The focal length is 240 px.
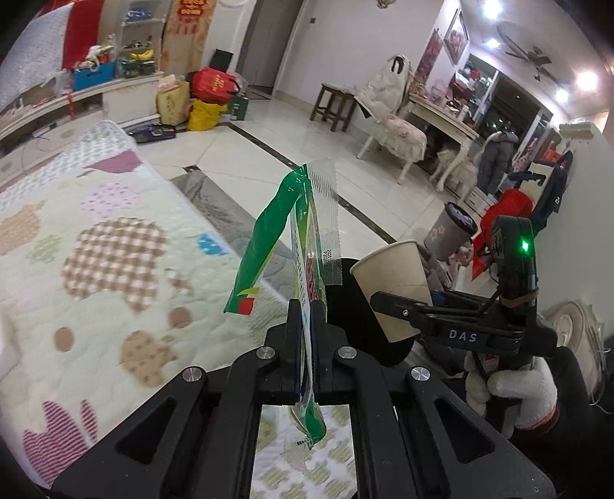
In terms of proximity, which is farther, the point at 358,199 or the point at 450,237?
the point at 358,199

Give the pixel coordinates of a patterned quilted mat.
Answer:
(96, 250)

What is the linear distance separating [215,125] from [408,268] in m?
1.884

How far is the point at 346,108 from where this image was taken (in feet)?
7.455

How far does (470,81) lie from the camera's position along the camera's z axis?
2.413m

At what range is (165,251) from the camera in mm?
212

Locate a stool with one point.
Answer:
[334,100]

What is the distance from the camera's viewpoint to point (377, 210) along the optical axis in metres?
1.419

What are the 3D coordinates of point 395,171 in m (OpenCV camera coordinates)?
(0.878, -0.771, 2.050)

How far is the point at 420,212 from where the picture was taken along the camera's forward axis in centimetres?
161.7

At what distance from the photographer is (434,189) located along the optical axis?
7.067ft

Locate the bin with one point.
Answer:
(349, 303)

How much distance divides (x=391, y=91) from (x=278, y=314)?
1.935 meters

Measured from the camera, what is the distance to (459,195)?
7.782 feet

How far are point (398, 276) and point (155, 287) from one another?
8.64 inches

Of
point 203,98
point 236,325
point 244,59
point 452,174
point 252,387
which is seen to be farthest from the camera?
point 244,59

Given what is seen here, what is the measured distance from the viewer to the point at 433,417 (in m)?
0.046

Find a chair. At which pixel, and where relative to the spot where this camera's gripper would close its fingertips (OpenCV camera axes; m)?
[399, 127], offset (0.767, -1.027, 1.459)

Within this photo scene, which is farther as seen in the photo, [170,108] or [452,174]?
[452,174]

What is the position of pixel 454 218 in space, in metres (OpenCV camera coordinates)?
(0.821, -0.180, 1.093)

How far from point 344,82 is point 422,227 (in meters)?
1.920

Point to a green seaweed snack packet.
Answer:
(307, 246)
